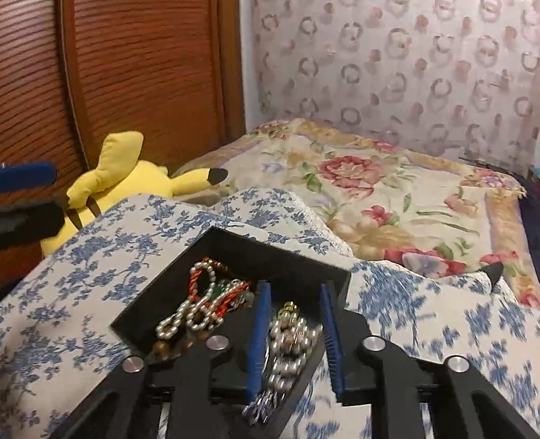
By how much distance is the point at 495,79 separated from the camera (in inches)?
46.36

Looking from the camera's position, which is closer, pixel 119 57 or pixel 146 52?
pixel 119 57

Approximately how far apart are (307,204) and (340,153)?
44.9 centimetres

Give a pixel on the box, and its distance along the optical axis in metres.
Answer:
(278, 260), 0.217 metres

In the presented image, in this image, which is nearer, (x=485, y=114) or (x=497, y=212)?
(x=497, y=212)

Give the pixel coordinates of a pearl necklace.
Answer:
(188,317)

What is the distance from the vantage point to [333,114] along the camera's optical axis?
1947 millimetres

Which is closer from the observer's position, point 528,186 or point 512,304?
point 512,304

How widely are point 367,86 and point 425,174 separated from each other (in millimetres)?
1031

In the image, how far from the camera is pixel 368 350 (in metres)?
0.069

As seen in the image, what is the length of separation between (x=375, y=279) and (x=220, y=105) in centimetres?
123.0

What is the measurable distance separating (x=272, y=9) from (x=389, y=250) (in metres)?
1.996

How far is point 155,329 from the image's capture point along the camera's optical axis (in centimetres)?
20.0

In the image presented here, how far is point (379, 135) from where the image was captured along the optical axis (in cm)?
185.4

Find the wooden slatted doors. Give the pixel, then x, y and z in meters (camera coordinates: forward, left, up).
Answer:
[138,30], at (0.730, 0.479, 0.656)

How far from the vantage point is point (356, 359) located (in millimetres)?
70

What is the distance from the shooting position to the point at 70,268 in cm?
29.2

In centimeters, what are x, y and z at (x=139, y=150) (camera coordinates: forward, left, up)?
(64.2, 33.7, 17.4)

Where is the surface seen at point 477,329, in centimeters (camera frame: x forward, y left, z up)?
(18.2, -18.2, -9.8)

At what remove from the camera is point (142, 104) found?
0.879 meters
